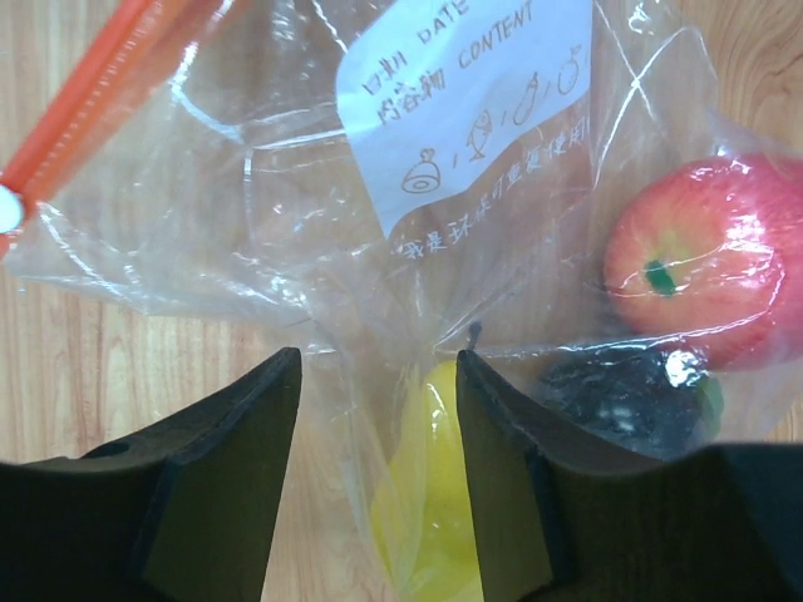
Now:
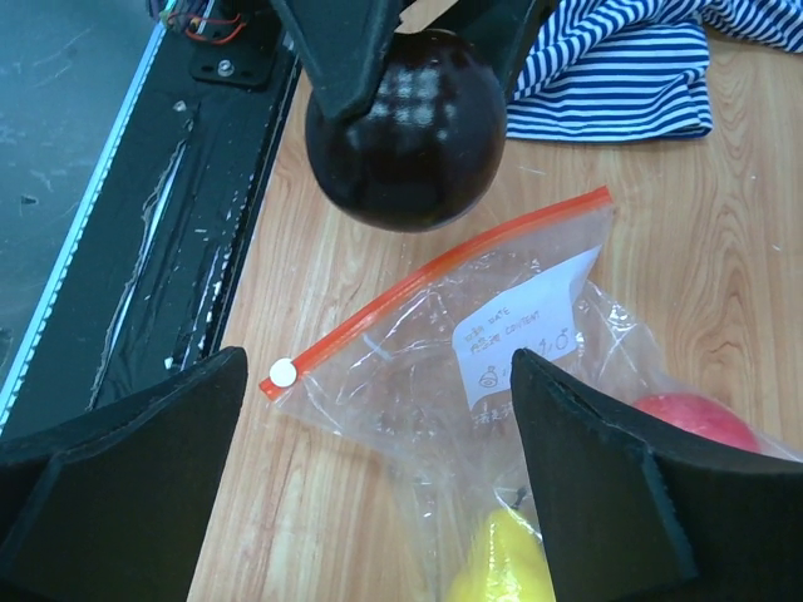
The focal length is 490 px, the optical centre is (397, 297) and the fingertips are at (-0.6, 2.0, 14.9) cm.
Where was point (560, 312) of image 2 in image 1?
[569, 10]
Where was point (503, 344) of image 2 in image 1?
[454, 94]
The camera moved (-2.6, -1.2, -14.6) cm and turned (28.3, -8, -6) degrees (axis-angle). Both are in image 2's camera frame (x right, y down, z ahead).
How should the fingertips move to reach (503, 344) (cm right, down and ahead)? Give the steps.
In image 1: (454, 94)
Lens distortion: small
With the camera's turn undone = (454, 94) rotated by (-28.3, 8, 6) degrees = (527, 355)
Parallax in x = 527 - 503 = 24 px
Pixels from centre = 527 - 397 = 130 px
Depth = (focal length * move right - pixels from centre * move ahead) / parallax = (490 * (-2.6) - 130 * (-14.6)) / 24 = (-1274 - (-1898)) / 24 = 624 / 24 = 26.0 cm
Right of the camera = (x - centre x) * depth / focal length = (503 - 397) * 26.0 / 490 = 5.6 cm
Down from the camera = (y - centre y) * depth / focal length = (344 - 297) * 26.0 / 490 = 2.5 cm
Offset = (right, down, depth) - fingertips = (5.6, 2.5, 26.0) - (-0.6, 2.0, 14.9) = (6.2, 0.5, 11.1) cm
Is that point where the fingertips would close? no
